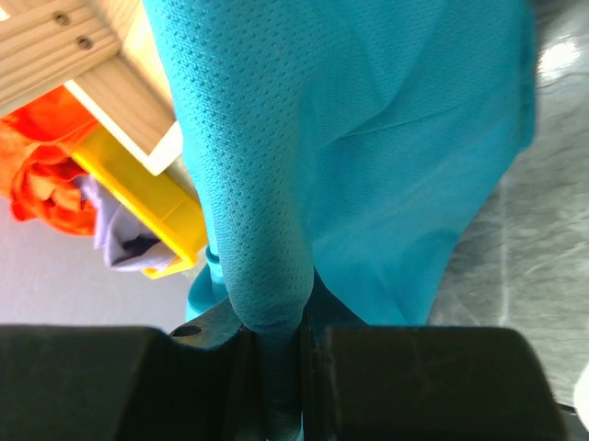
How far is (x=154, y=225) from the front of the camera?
39.3 centimetres

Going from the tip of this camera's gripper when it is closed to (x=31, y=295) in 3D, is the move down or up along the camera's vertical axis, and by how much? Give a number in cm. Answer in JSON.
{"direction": "down", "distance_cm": 11.7}

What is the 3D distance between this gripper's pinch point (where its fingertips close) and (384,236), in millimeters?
48

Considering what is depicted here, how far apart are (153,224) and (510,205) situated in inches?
13.30

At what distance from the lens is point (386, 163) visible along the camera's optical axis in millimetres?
136

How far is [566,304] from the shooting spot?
0.23 m

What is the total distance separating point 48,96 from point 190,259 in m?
0.21

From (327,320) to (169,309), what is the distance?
75.7 cm

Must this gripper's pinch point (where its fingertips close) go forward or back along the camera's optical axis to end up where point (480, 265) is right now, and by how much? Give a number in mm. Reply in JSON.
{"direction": "forward", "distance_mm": 101}

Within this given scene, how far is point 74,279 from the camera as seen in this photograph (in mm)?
668

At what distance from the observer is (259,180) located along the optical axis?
0.223 ft

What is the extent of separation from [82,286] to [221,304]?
710 millimetres

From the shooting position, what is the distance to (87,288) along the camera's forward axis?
2.230 feet

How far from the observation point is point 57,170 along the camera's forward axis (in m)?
0.40

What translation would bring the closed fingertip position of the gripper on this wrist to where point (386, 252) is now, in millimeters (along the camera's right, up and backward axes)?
(47, 2, -29)

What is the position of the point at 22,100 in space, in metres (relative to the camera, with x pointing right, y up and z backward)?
(-0.194, 0.082, -0.249)

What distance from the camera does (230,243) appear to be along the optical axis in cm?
7.2

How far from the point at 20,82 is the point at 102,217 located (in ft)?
0.56

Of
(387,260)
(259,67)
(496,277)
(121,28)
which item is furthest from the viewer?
(121,28)

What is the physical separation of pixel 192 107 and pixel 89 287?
742 mm

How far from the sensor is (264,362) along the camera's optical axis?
7.0cm

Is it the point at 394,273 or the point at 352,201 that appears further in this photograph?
the point at 394,273

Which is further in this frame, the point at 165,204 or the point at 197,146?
the point at 165,204

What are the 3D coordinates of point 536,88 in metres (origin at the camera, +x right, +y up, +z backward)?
(0.102, 0.057, -0.156)

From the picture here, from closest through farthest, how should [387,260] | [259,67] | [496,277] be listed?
[259,67] < [387,260] < [496,277]

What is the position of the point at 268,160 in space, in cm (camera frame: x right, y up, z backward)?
(-0.6, 1.1, -6.7)

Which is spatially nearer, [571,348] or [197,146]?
[197,146]
